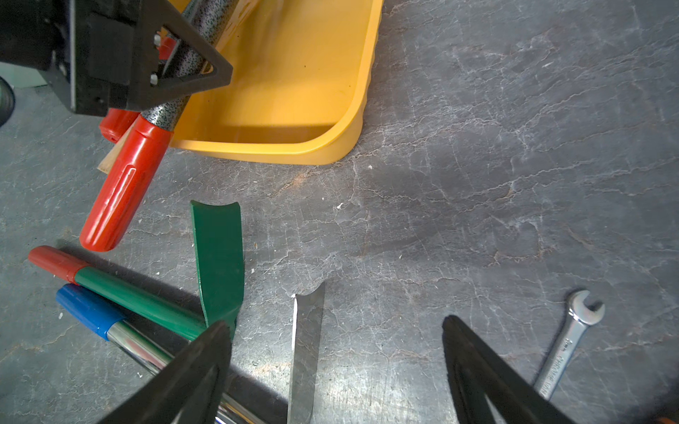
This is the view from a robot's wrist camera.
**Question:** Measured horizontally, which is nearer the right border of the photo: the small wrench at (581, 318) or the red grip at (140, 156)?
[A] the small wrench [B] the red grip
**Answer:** A

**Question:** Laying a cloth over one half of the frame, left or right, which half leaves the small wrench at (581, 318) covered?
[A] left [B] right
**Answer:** B

